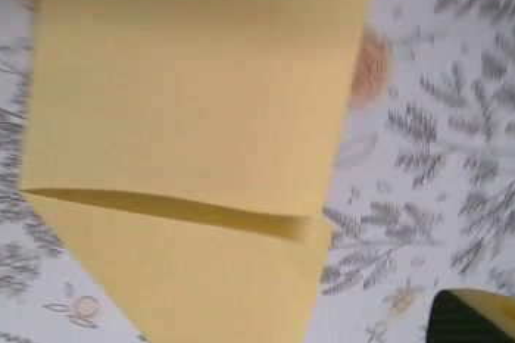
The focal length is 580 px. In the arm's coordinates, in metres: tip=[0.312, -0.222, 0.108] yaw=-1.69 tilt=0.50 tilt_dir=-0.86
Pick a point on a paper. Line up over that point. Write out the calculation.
Paper: at (206, 3)
Spot straight below the gripper: (88, 193)
Gap right in the picture ≈ 0.035 m
Gap up in the picture ≈ 0.059 m
Picture right, in the arm's axes = (cos(yaw), sin(yaw)) = (cos(-1.69), sin(-1.69)) = (-0.119, -0.993)
Picture up, in the arm's axes = (-sin(yaw), cos(yaw)) = (0.993, -0.119)
Move = gap right × picture right + gap up × picture up = 0.035 × (-0.119, -0.993) + 0.059 × (0.993, -0.119) = (0.054, -0.042) m
Goal = tip + move = (0.312, -0.222) + (0.054, -0.042) = (0.366, -0.264) m
Length of the move = √(0.054² + (-0.042)²) = 0.068 m
Already lined up (within 0.02 m)? 0.068 ≥ 0.02, so no
